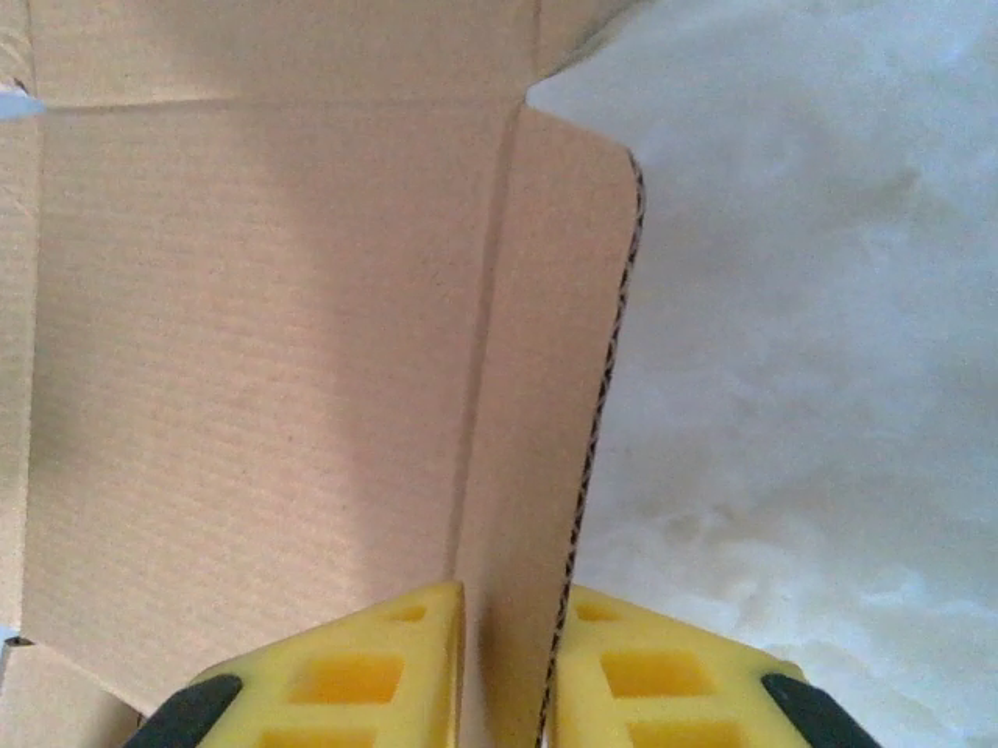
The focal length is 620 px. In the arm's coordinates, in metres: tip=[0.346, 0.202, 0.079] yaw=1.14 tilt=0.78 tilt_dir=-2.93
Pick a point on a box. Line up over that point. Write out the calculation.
Box: at (314, 289)
Going straight down, the gripper lands at: (503, 612)
Error right in the picture ≈ -0.051 m
Error up in the picture ≈ 0.060 m
Picture right, in the arm's axes = (cos(yaw), sin(yaw)) = (cos(1.14), sin(1.14)) = (0.418, 0.909)
Picture up, in the arm's axes = (-sin(yaw), cos(yaw)) = (-0.909, 0.418)
Move = error right * picture right + error up * picture up = -0.051 * (0.418, 0.909) + 0.060 * (-0.909, 0.418) = (-0.076, -0.021) m
Goal = tip + move = (0.346, 0.202) + (-0.076, -0.021) = (0.270, 0.181) m
Length of the move = sqrt((-0.076)^2 + (-0.021)^2) = 0.079 m
Lined up before the move (within 0.02 m)? 0.079 >= 0.02, so no
